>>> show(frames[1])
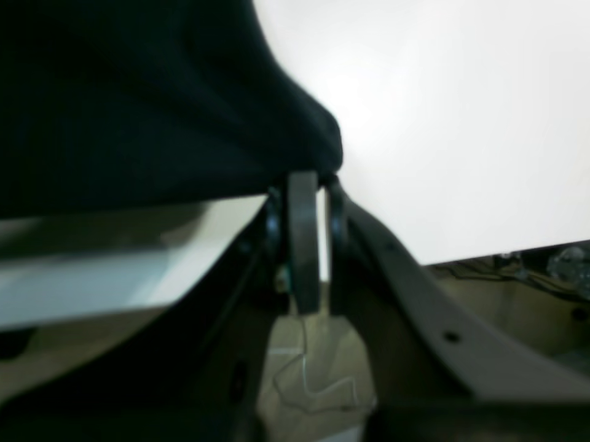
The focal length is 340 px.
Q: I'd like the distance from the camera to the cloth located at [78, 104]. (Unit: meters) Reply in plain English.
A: The distance from the camera to the cloth located at [78, 104] is 0.119 metres.
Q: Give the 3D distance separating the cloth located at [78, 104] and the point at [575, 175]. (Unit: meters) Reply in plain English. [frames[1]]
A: The cloth located at [78, 104] and the point at [575, 175] sit about 0.337 metres from each other.
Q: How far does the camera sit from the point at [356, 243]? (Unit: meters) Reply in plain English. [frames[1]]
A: The z-distance from the camera to the point at [356, 243] is 0.086 metres.
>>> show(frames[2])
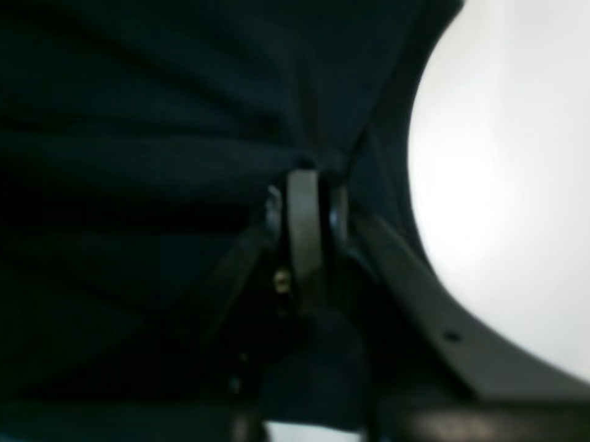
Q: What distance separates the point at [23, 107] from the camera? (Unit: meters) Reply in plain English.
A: The point at [23, 107] has a depth from the camera of 0.134 metres.
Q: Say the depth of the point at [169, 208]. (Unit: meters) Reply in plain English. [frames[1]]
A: The photo places the point at [169, 208] at a depth of 0.140 metres.
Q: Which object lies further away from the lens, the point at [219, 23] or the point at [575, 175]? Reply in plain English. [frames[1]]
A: Looking at the point at [219, 23] and the point at [575, 175], the one further back is the point at [575, 175].
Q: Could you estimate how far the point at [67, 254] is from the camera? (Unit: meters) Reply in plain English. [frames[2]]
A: The scene depth at the point at [67, 254] is 0.135 metres.
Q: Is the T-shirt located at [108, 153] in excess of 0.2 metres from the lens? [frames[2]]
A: no
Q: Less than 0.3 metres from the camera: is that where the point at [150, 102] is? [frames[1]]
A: yes
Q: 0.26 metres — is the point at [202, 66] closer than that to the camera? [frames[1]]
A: yes
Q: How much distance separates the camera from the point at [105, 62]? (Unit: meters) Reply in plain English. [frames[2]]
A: The distance between the lens and the point at [105, 62] is 0.134 metres.
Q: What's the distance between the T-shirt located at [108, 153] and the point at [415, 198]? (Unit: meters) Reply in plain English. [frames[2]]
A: The actual distance between the T-shirt located at [108, 153] and the point at [415, 198] is close to 0.126 metres.
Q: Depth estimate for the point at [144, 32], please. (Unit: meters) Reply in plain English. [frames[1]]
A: The distance from the camera to the point at [144, 32] comes out to 0.117 metres.
